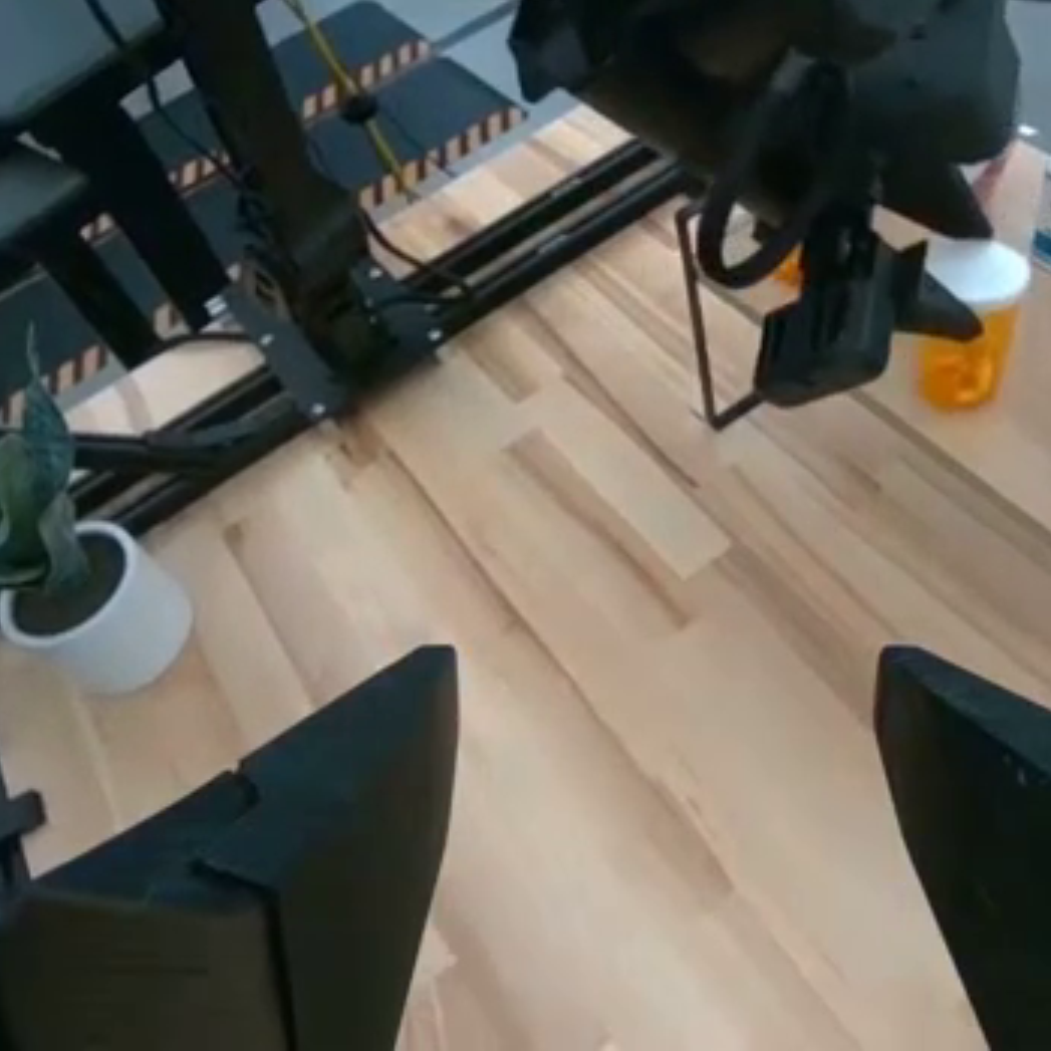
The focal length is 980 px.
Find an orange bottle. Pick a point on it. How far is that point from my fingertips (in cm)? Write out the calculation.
Where the fingertips would meet: at (677, 682), depth ≈ 10.9 cm
Orange bottle: at (977, 269), depth ≈ 42.6 cm
Ahead = object depth − fingertip depth = 42.6 − 10.9 = 31.7 cm
Right of the fingertips ≈ 16.2 cm
Down from the fingertips ≈ -12.6 cm
Straight-line distance = √(ahead² + right² + down²) = √(31.7² + 16.2² + (-12.6)²) = 37.8 cm
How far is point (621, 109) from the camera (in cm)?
33.1
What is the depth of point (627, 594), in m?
0.619
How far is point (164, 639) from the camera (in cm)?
65.3
